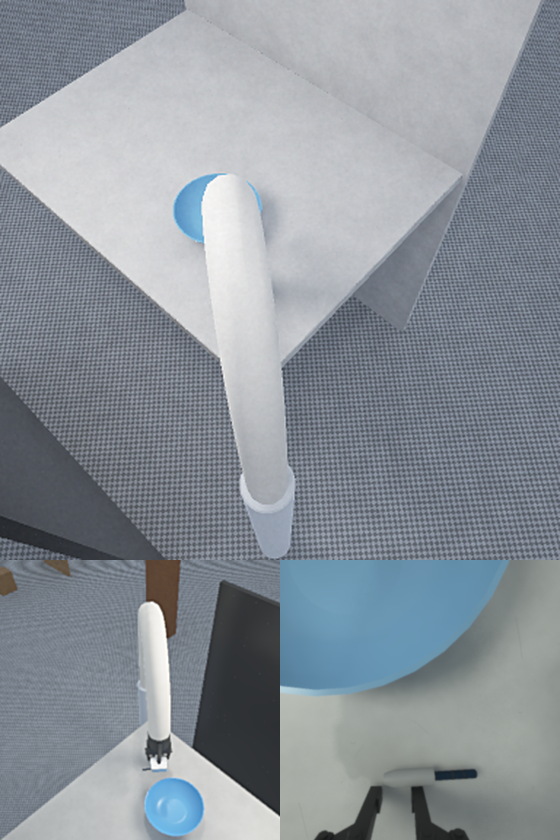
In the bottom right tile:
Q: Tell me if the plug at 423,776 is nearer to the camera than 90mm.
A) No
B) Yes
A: A)
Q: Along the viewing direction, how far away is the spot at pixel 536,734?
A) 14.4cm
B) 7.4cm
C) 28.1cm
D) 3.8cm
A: A)
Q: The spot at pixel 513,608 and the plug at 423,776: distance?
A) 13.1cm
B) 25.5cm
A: A)
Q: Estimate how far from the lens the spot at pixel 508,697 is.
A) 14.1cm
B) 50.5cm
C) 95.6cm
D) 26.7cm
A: A)
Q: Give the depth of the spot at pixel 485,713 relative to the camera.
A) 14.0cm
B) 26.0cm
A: A)
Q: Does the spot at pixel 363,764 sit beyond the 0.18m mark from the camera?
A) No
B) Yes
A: A)
